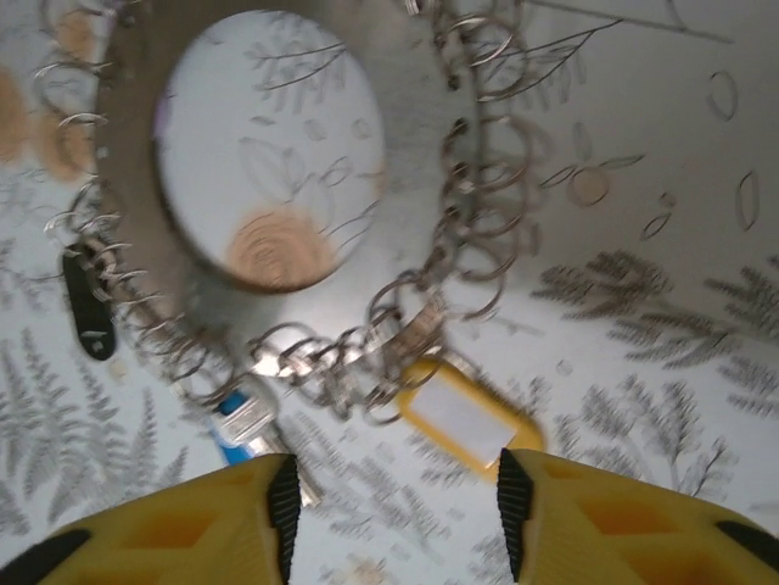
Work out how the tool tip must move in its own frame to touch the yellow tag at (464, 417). right 20 millimeters / down 21 millimeters / forward 42 millimeters
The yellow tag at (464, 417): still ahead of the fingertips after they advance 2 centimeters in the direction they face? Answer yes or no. yes
